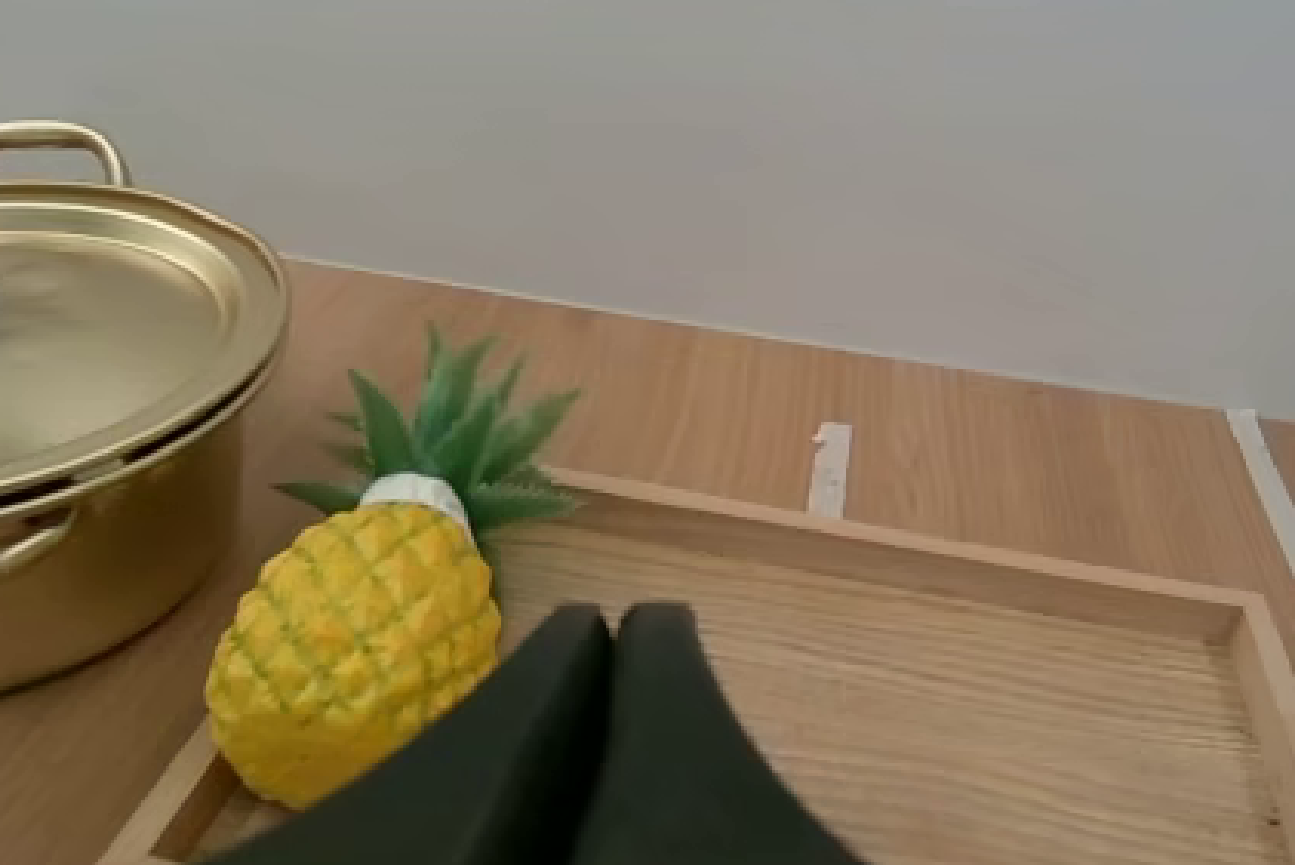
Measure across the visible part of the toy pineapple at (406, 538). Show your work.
Actual span ≈ 11.5 cm
Endpoints: (280, 802), (480, 386)
Span in pixels = √((480 − 280)² + (802 − 386)²) = 462 px
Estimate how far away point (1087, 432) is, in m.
0.466
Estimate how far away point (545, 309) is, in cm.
50.5
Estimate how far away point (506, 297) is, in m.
0.510
